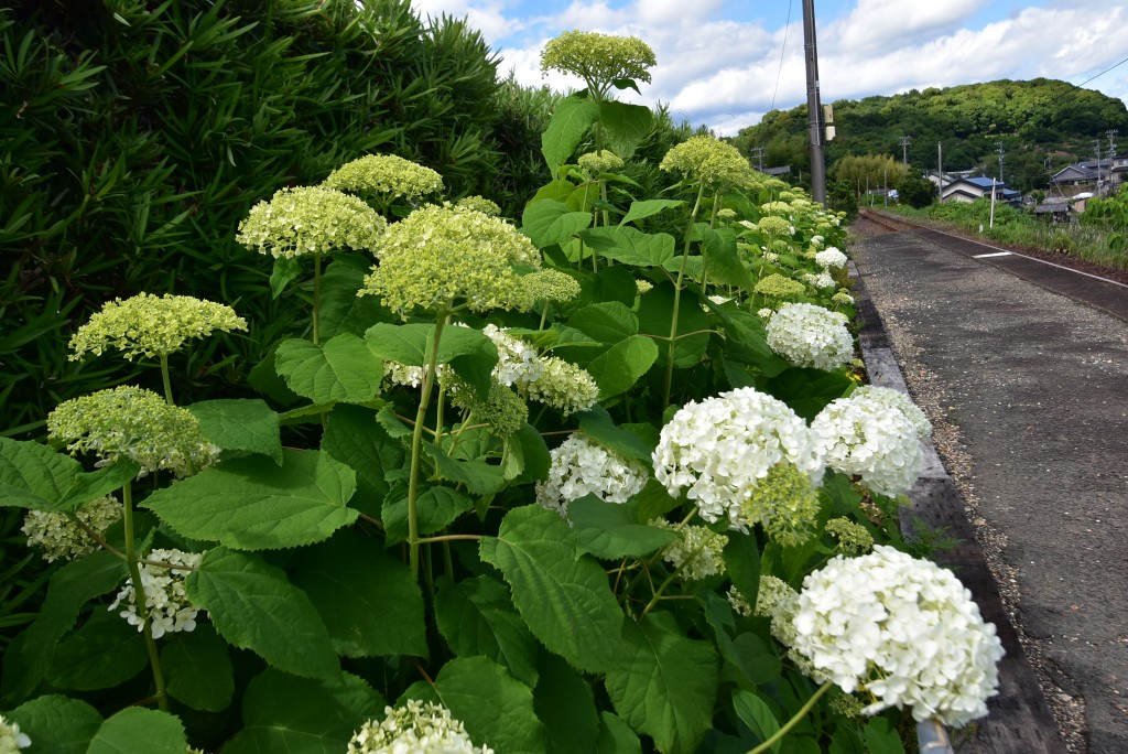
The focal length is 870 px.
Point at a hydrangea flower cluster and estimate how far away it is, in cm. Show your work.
Position in the image: (899, 635)
Endpoints: (804, 585), (996, 688)
Size in the image = √((996 - 804)² + (688 - 585)²) = 218 px
Actual size ≈ 17.0 cm
Depth = focal length · actual size / size in the image = 870 · 17.0 / 218 = 67.8 cm
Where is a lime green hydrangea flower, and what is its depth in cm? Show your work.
Position in the image: (452, 264)
Endpoints: (372, 268), (539, 264)
Size in the image = √((539 - 372)² + (268 - 264)²) = 167 px
Actual size ≈ 14.6 cm
Depth = focal length · actual size / size in the image = 870 · 14.6 / 167 = 76.1 cm
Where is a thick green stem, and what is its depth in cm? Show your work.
Position in the image: (419, 450)
Endpoints: (412, 573), (441, 312)
Size in the image = √((441 - 412)² + (573 - 312)²) = 263 px
Actual size ≈ 22.5 cm
Depth = focal length · actual size / size in the image = 870 · 22.5 / 263 = 74.4 cm
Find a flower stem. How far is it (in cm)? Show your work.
Position in the image: (142, 598)
Endpoints: (122, 486), (165, 710)
Size in the image = √((165 - 122)² + (710 - 486)²) = 228 px
Actual size ≈ 18.5 cm
Depth = focal length · actual size / size in the image = 870 · 18.5 / 228 = 70.6 cm
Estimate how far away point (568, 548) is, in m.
0.78
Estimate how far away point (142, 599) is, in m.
0.70
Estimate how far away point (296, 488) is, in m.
0.75
